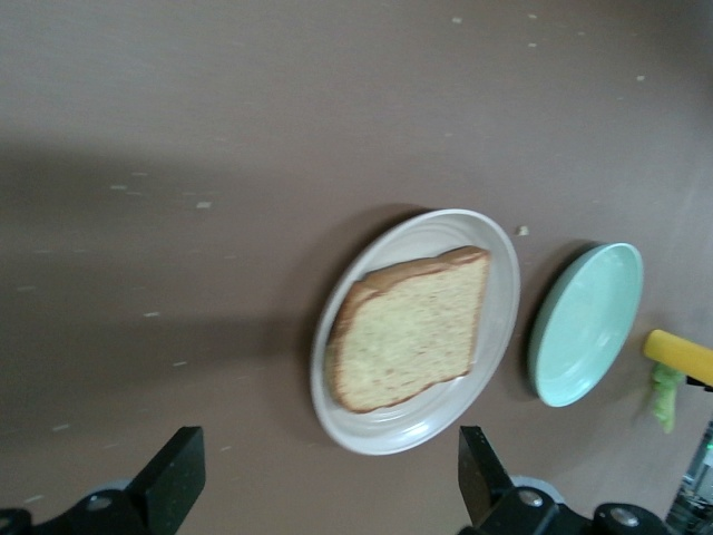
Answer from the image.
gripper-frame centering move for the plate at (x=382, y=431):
right: 3 cm, down: 9 cm
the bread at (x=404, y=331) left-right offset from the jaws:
right: 4 cm
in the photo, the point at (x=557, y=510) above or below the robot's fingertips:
below
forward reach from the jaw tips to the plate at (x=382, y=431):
18 cm
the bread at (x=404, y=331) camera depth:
32 cm
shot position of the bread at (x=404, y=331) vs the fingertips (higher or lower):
higher
